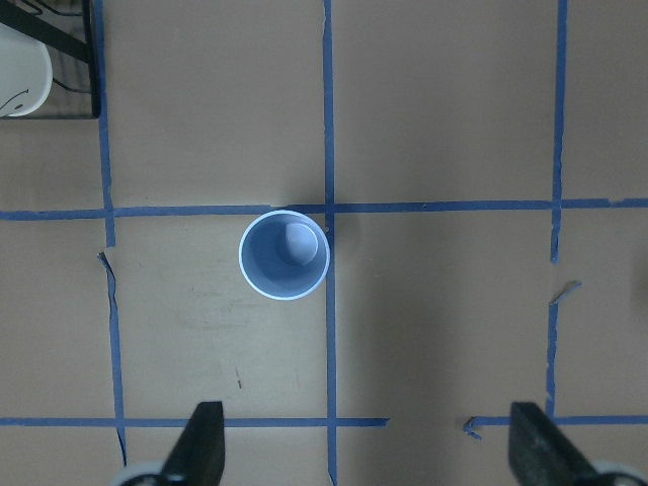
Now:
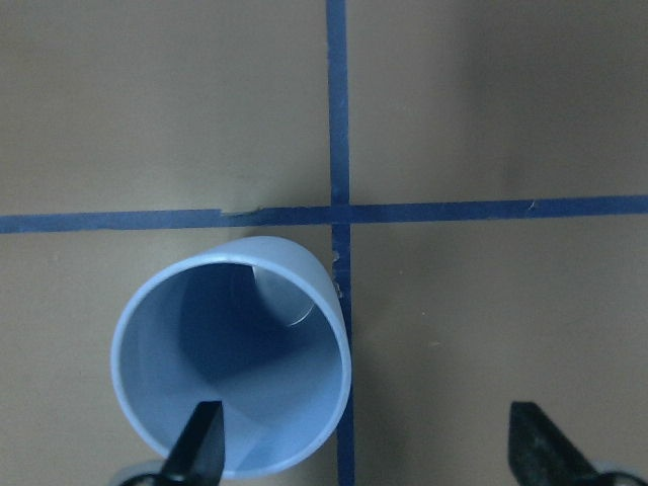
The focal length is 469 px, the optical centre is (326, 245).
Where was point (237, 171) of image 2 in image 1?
[279, 186]
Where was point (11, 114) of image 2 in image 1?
[171, 157]
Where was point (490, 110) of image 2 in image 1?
[401, 160]
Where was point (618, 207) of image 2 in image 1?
[464, 206]
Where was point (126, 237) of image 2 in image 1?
[222, 218]
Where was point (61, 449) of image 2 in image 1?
[179, 332]
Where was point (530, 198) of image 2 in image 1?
[421, 202]
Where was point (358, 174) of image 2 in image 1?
[338, 189]
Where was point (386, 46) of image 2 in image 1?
[351, 129]
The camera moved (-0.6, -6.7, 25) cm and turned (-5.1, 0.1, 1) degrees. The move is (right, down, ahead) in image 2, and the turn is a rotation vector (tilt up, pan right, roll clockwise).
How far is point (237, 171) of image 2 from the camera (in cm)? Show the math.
In image 1: (279, 186)
Lens distortion: small
With the camera's turn undone = (279, 186) rotated by (5.1, -0.1, -1) degrees = (276, 144)
Shift in x = 276 - 237 = 39 px
Pixels from centre = 276 - 326 = -50 px
Depth = (focal length * move right - pixels from centre * move ahead) / shift = (469 * (-0.6) - (-50) * 25) / 39 = (-281.4 - (-1250)) / 39 = 968.6 / 39 = 24.8 cm
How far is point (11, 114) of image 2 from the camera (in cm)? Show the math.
In image 1: (171, 157)
Lens distortion: small
With the camera's turn undone = (171, 157) rotated by (5.1, -0.1, -1) degrees = (165, 116)
Shift in x = 165 - 11 = 154 px
Pixels from centre = 165 - 326 = -161 px
Depth = (focal length * move right - pixels from centre * move ahead) / shift = (469 * (-0.6) - (-161) * 25) / 154 = (-281.4 - (-4025)) / 154 = 3743.6 / 154 = 24.3 cm
